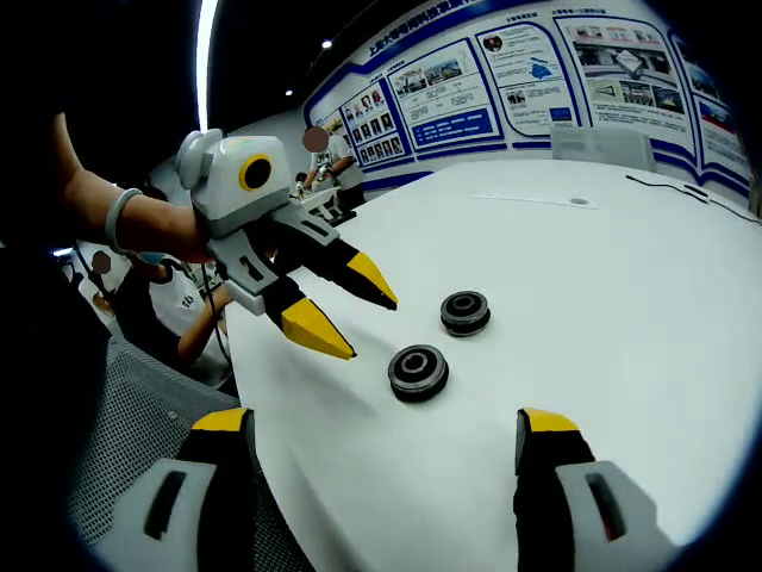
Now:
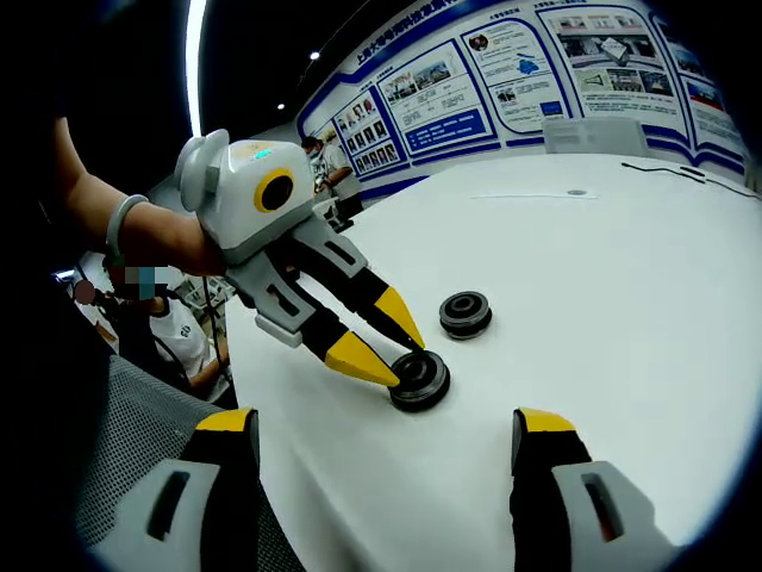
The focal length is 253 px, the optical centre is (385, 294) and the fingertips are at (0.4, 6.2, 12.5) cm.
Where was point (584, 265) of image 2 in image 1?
[581, 273]
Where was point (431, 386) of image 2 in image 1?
[430, 379]
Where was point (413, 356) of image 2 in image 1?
[415, 350]
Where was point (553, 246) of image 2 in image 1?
[552, 252]
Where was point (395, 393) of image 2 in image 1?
[395, 384]
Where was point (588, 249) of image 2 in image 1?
[586, 258]
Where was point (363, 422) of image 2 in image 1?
[361, 412]
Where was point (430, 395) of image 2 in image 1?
[429, 387]
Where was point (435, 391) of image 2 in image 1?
[433, 384]
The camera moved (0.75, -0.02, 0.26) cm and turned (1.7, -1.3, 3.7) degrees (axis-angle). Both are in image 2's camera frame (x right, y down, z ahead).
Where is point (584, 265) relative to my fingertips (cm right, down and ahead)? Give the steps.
Same point in image 1: (581, 273)
Lens distortion: too large to triangulate
Depth by eye ~ 19.8 cm
Right of the camera ~ 20.2 cm
Down from the camera ~ -3.0 cm
Offset = (right, down, depth) - fingertips = (20.2, -3.0, 19.8) - (0.4, 6.2, 12.5) = (19.8, -9.2, 7.3) cm
Would the fingertips close on that exact spot? no
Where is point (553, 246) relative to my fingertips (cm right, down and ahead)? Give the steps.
Same point in image 1: (552, 252)
Lens distortion: too large to triangulate
Depth by eye ~ 24.7 cm
Right of the camera ~ 19.7 cm
Down from the camera ~ -5.7 cm
Offset = (right, down, depth) - fingertips = (19.7, -5.7, 24.7) - (0.4, 6.2, 12.5) = (19.3, -11.9, 12.2) cm
Would the fingertips close on that exact spot? no
